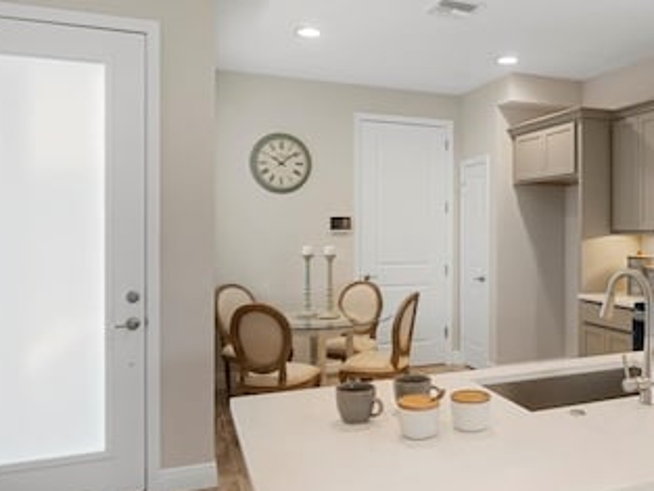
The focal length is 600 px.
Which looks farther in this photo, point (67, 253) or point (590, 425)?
point (67, 253)

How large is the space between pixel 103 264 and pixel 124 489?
114 cm

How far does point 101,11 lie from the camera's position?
3.21m

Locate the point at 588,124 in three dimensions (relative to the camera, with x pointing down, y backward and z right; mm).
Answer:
(-917, -4246, 1977)

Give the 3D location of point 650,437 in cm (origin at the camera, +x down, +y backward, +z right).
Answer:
(45, -129, 76)

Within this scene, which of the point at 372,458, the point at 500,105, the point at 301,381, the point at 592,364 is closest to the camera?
the point at 372,458

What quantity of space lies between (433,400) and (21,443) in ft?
8.16

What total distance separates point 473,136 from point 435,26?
1909 millimetres

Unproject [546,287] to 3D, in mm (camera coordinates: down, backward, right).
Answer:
(391, -5311, 2055)

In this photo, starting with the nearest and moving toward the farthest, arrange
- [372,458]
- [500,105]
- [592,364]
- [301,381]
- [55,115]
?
1. [372,458]
2. [592,364]
3. [55,115]
4. [301,381]
5. [500,105]

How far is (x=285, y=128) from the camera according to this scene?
17.9 ft

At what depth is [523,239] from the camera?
5.22 m

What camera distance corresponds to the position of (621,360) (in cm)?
200

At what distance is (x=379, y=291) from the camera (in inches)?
208

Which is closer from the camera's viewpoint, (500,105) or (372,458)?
(372,458)

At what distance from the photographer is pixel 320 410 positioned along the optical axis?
1.69m

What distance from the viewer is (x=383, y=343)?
5.60 metres

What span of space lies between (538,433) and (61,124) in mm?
2738

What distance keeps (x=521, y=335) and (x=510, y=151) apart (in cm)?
167

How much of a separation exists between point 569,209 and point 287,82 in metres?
2.82

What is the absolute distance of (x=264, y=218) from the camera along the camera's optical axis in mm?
5382

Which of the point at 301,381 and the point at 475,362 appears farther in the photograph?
the point at 475,362

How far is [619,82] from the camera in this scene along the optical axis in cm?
464
